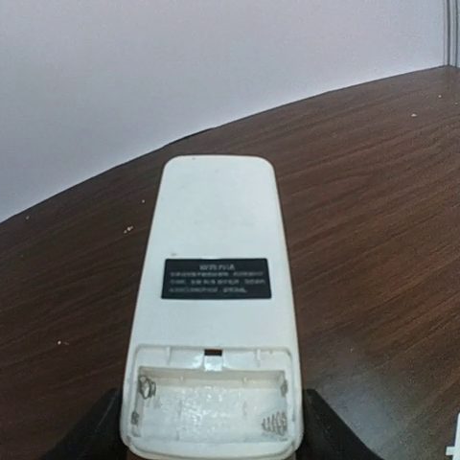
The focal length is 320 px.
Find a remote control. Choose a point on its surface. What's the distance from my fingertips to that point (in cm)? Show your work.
Where the fingertips would meet: at (210, 406), depth ≈ 9.3 cm
Remote control: at (214, 288), depth ≈ 10.7 cm
Forward = object depth - fingertip depth = 10.7 - 9.3 = 1.4 cm
Right of the fingertips ≈ 0.1 cm
Down from the fingertips ≈ -3.6 cm
Total distance = sqrt(forward^2 + right^2 + down^2) = sqrt(1.4^2 + 0.1^2 + (-3.6)^2) = 3.9 cm
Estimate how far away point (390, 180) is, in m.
0.29
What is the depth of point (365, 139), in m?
0.35
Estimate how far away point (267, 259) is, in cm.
11.4
